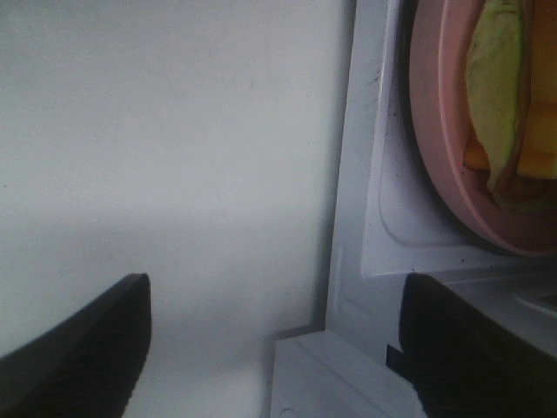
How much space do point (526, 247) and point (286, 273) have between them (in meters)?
0.142

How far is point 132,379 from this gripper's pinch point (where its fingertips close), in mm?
41

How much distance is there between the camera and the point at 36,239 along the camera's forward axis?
0.688 ft

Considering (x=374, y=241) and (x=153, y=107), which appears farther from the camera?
(x=374, y=241)

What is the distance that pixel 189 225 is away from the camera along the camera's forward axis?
24.5cm

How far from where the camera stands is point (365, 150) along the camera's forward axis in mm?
244

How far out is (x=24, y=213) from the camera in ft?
0.677

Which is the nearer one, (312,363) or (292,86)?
(312,363)

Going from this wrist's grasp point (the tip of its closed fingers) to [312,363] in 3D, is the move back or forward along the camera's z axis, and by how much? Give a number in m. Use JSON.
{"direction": "forward", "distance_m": 0.107}

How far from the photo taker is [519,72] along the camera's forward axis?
0.244m

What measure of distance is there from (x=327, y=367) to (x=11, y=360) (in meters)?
0.173

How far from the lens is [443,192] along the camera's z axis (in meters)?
0.238

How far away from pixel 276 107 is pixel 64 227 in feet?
0.434

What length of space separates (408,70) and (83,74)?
17.0 cm

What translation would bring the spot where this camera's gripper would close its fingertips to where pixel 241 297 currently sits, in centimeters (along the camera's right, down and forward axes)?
(-2.3, 3.3, 14.6)

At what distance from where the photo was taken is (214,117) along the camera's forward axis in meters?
0.244

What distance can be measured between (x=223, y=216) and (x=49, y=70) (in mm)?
114

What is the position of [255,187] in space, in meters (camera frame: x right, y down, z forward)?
(-0.014, -0.003, 0.261)

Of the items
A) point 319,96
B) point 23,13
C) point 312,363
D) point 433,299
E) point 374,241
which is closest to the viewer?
point 433,299

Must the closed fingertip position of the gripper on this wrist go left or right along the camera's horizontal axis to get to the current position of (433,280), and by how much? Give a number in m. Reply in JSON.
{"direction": "right", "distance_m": 0.040}

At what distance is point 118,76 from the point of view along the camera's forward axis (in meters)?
0.218

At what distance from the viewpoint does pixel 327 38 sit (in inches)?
10.65

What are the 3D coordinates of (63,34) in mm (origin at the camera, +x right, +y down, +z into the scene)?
(-100, -74, 205)

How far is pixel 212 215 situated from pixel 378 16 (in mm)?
142

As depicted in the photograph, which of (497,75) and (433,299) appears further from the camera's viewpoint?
(497,75)

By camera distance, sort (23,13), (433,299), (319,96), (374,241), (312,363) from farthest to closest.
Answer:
(319,96)
(374,241)
(312,363)
(23,13)
(433,299)

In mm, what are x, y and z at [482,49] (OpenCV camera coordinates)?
(110, -77, 237)
